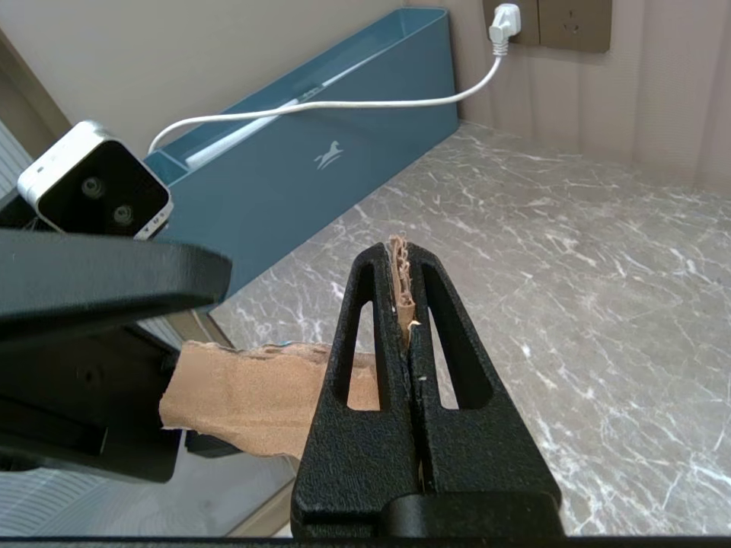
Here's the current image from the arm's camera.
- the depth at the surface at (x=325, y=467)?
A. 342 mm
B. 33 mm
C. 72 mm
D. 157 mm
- C
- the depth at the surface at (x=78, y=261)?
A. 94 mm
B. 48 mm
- A
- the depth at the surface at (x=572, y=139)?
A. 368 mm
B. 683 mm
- B
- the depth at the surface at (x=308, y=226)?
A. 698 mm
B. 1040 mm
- A
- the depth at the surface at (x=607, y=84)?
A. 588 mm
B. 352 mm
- A
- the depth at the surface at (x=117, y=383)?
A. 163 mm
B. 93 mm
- A
